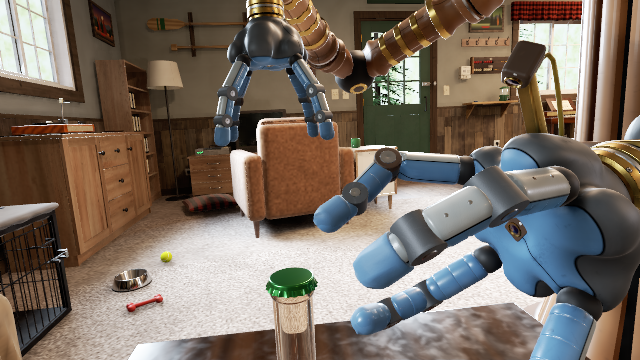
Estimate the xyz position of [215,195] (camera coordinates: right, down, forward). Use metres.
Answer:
(-1.060, 0.157, 3.546)

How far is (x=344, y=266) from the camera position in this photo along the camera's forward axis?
1.936 metres

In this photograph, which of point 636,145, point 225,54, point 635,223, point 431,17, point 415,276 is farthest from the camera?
point 225,54

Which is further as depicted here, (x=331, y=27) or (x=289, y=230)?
(x=331, y=27)

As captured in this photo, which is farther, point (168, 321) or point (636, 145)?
point (168, 321)

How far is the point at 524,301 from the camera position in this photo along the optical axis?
1.481m

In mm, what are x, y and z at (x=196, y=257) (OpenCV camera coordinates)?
(-772, 484, 2185)

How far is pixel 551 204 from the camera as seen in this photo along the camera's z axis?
18.0 cm

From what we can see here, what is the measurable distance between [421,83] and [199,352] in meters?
4.700

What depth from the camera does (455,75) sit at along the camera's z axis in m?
4.733

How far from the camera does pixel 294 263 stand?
2.013 metres

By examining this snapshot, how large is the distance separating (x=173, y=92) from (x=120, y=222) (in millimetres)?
2061

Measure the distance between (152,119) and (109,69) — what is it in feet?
2.913

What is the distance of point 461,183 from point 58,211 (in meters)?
2.451

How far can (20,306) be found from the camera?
65.23 inches

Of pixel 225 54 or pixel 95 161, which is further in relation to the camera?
pixel 225 54

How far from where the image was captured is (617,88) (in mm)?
683

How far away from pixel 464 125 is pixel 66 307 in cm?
473.7

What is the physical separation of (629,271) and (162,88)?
453.0 centimetres

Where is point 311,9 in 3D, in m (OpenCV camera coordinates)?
(-0.016, -0.325, 0.666)

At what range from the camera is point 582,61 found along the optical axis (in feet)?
2.414

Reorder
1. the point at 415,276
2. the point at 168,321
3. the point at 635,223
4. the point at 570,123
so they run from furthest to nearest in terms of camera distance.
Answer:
the point at 570,123
the point at 415,276
the point at 168,321
the point at 635,223

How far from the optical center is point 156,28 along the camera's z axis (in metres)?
4.047
